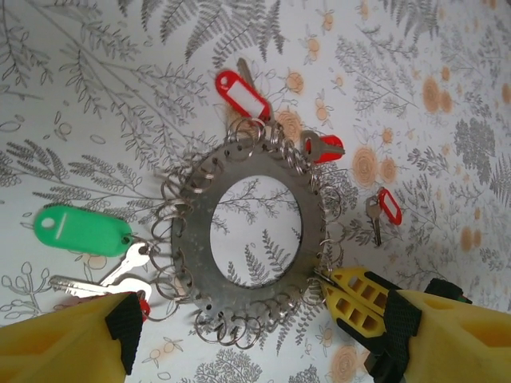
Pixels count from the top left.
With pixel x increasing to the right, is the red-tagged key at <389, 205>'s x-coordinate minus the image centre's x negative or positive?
positive
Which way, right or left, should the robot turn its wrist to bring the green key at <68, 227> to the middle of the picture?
left
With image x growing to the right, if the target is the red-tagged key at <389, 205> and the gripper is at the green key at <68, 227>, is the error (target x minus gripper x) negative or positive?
positive
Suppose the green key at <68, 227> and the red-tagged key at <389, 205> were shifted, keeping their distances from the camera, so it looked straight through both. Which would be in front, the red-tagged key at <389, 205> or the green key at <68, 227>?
the green key
